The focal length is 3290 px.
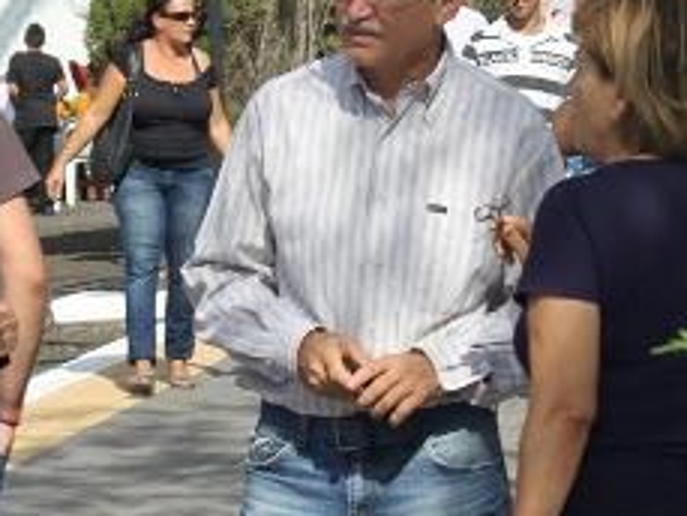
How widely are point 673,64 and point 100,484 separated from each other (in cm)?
684

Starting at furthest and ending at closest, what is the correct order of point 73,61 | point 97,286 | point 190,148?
point 73,61, point 97,286, point 190,148

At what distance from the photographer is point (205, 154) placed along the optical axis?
13362 millimetres

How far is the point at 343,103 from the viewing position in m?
5.24

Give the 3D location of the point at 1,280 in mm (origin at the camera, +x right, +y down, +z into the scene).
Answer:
(-577, 38, 5585)

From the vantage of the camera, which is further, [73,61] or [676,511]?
[73,61]

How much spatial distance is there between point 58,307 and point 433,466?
13298 millimetres

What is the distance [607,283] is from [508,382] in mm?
591

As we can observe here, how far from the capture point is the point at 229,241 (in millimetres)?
5281

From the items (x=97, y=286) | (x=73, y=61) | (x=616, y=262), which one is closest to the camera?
(x=616, y=262)

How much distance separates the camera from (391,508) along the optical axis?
5093 millimetres

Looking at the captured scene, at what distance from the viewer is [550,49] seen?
440 inches

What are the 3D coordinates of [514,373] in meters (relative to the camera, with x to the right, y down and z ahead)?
(0.26, 0.18, 5.09)

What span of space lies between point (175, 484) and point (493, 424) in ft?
19.9

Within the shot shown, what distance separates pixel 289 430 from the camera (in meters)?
5.17

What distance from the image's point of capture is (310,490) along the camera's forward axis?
16.8 ft

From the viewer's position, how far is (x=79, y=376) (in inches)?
577

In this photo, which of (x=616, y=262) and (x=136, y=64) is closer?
(x=616, y=262)

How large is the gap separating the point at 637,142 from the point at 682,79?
4.3 inches

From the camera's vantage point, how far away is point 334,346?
5023mm

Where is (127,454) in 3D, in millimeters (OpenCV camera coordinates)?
(-789, 718, 12067)

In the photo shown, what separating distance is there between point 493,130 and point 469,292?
0.88ft
